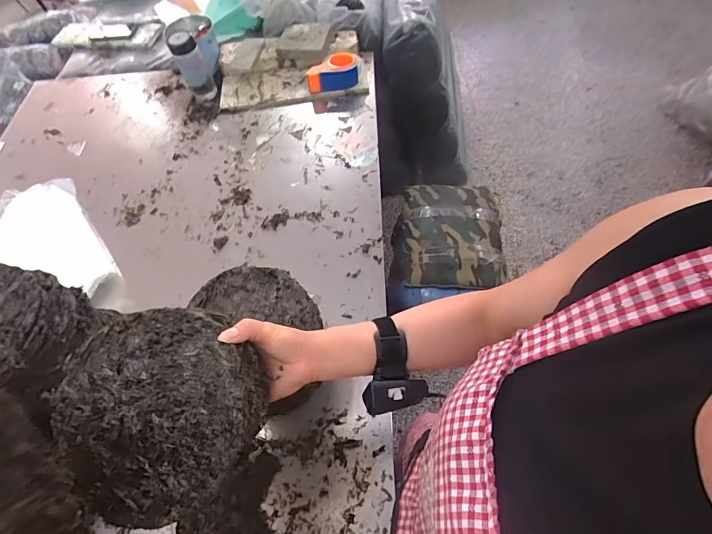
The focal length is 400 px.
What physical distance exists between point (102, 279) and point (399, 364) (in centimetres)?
77.8

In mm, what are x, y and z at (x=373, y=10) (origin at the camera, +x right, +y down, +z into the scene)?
(56, -824, 1291)

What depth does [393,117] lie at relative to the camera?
1468 millimetres

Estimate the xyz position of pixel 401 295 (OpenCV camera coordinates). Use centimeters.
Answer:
(11.6, 7.4, 103.2)

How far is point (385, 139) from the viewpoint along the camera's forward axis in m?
1.531

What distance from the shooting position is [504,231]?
65.21 inches

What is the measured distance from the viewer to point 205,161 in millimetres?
1096

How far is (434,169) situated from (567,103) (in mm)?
832

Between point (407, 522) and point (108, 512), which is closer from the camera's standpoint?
point (108, 512)

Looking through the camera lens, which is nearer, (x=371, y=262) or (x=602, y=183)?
(x=371, y=262)

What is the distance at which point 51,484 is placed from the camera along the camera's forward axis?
13.19 inches

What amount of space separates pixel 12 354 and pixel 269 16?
118.5cm

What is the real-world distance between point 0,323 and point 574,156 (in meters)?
2.020

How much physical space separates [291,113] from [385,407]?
3.169 ft

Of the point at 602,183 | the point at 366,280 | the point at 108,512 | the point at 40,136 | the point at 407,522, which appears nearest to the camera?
the point at 108,512

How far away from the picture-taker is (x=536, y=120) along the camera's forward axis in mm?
1961

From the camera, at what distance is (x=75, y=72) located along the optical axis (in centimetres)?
133.3

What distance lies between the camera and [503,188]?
1.777 meters

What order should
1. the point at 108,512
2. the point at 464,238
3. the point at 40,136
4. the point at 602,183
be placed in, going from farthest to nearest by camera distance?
the point at 602,183 > the point at 40,136 > the point at 464,238 > the point at 108,512

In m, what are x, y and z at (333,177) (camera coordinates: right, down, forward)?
(-0.057, -0.232, 1.033)

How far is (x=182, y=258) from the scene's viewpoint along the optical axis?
3.038 feet

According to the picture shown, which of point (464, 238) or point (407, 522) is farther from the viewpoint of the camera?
point (464, 238)

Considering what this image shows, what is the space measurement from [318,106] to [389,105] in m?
0.357
